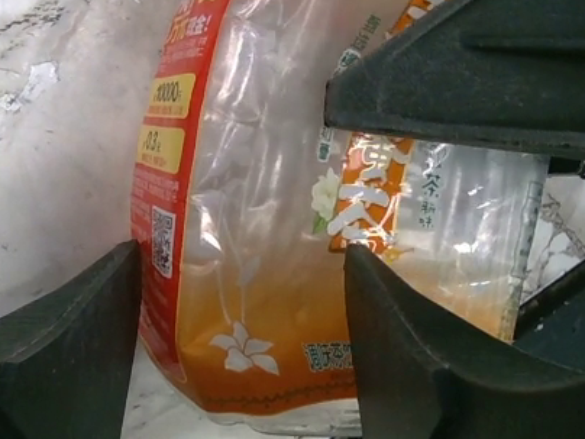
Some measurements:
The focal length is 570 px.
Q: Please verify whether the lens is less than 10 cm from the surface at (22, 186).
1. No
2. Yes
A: 1. No
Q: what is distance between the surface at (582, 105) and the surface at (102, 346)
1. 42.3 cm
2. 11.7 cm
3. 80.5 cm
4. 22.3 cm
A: 2. 11.7 cm
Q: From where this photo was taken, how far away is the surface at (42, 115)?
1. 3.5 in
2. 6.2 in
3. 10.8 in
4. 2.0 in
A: 2. 6.2 in
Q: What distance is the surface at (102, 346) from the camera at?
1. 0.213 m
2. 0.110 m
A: 2. 0.110 m
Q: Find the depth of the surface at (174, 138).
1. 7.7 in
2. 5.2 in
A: 2. 5.2 in
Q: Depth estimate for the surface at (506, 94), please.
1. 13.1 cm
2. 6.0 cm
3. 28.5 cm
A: 1. 13.1 cm
